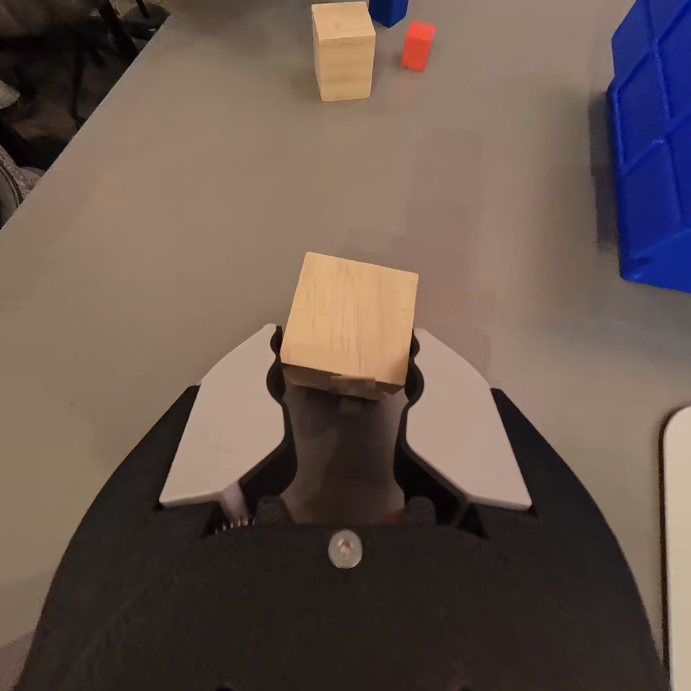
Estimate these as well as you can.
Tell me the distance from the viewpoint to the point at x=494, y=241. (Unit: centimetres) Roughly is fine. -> 19 cm.
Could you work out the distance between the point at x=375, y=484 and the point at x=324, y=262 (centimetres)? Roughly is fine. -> 11 cm.
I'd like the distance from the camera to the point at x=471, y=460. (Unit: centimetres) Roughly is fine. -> 7 cm.
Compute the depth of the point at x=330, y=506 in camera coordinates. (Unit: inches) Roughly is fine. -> 6 in.
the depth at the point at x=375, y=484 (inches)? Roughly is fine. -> 6 in.
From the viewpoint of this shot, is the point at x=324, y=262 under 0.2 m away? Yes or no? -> Yes.
